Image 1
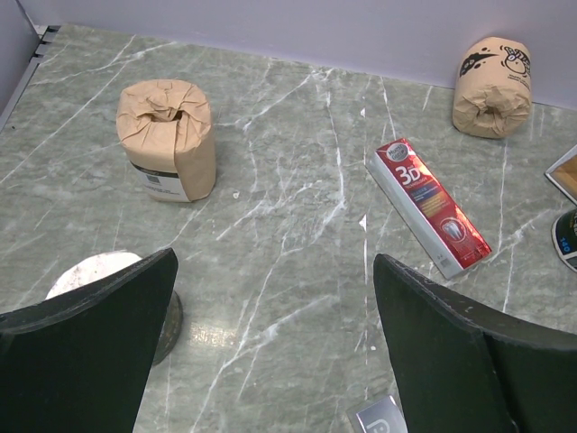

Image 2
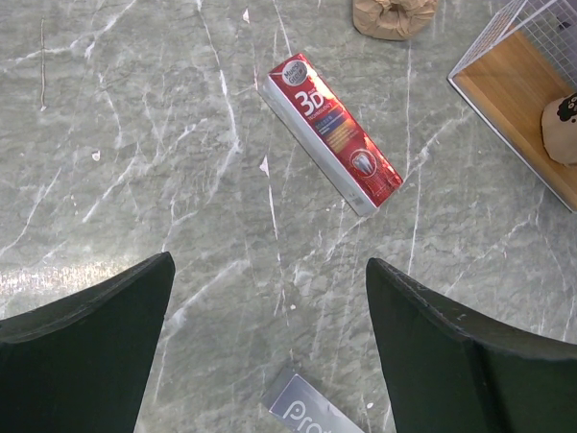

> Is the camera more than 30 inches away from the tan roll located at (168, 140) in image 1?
no
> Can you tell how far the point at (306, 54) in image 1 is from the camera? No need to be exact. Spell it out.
twenty-three inches
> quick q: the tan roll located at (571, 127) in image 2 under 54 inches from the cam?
yes
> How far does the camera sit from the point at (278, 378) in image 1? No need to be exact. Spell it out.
fifteen inches
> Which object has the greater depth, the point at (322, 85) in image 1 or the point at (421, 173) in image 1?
the point at (322, 85) in image 1
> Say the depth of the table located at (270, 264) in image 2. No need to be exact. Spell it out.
sixteen inches
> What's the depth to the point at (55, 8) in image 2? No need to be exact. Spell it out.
fifteen inches
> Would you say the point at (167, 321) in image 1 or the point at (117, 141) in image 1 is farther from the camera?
the point at (117, 141) in image 1
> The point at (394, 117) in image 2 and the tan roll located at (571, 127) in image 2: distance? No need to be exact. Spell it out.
eleven inches
